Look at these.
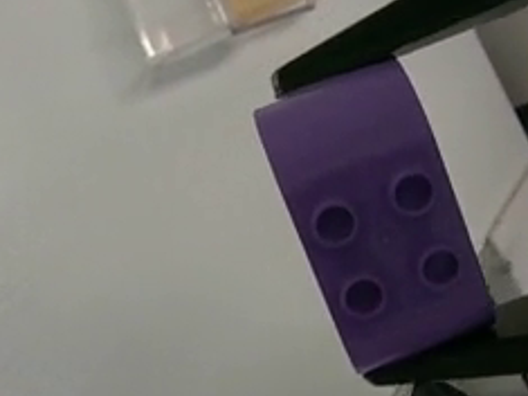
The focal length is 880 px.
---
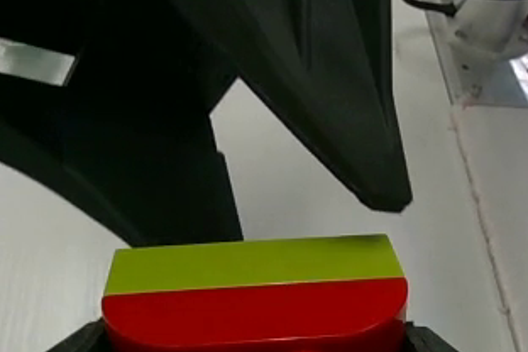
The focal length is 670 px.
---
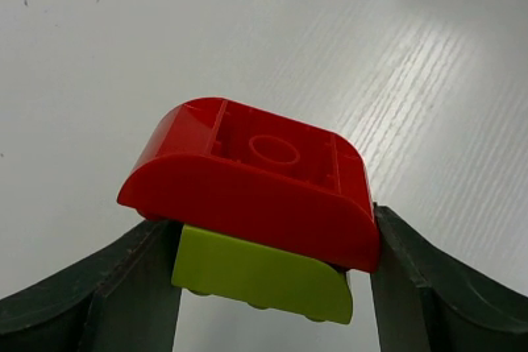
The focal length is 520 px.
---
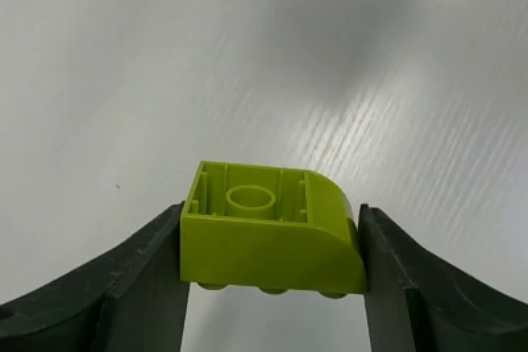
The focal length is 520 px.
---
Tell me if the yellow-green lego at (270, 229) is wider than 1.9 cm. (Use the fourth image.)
yes
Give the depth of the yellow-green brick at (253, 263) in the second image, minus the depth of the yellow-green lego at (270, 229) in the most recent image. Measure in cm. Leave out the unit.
2.1
